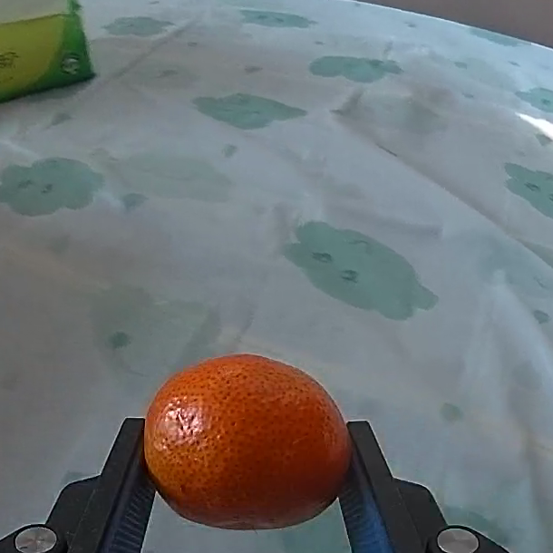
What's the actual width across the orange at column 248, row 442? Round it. 4 centimeters, roughly.
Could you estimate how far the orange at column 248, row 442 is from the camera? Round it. Estimated at 9 centimeters.
